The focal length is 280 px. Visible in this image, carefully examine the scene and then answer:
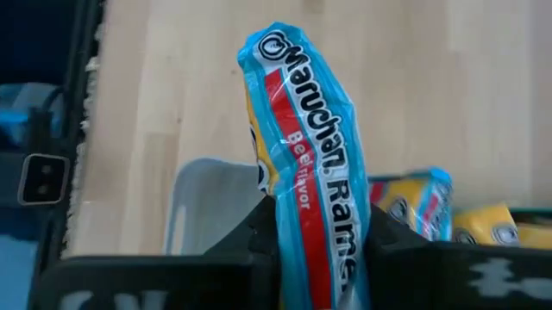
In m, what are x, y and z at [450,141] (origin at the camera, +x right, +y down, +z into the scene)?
(0.184, -0.015, 0.295)

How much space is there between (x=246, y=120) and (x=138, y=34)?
0.15 meters

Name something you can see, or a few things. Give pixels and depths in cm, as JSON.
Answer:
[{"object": "blue-edged Maruchan packet", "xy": [307, 155], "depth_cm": 7.1}]

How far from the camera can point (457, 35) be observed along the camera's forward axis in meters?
0.31

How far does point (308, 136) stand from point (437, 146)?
276mm

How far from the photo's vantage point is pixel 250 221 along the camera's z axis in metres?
0.08

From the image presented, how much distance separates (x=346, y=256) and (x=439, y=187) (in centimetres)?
14.2

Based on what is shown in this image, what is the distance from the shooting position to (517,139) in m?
0.30

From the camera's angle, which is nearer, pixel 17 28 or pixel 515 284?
pixel 515 284

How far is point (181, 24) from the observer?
29.7 centimetres

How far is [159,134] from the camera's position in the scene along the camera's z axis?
0.930 feet

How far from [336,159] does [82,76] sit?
31.6cm

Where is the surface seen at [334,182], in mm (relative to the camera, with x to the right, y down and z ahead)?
(14, 7, 69)

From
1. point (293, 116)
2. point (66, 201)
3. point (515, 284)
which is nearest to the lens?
point (515, 284)

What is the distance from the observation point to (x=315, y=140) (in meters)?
0.07

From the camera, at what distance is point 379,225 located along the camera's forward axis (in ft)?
0.24

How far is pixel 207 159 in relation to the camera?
282mm

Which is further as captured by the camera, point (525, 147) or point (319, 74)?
point (525, 147)
